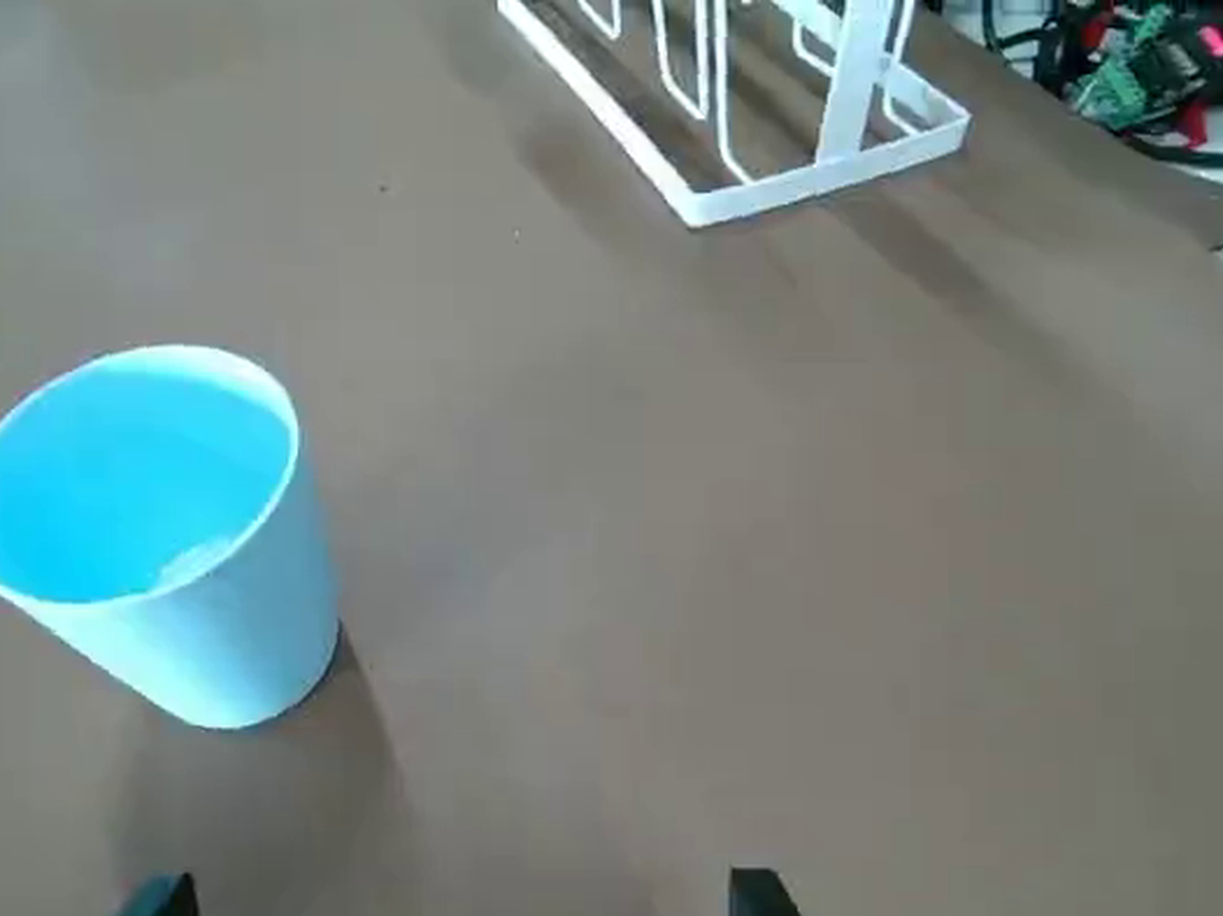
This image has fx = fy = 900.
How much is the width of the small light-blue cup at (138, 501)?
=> 9.6 centimetres
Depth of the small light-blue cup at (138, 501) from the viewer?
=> 24.5 centimetres
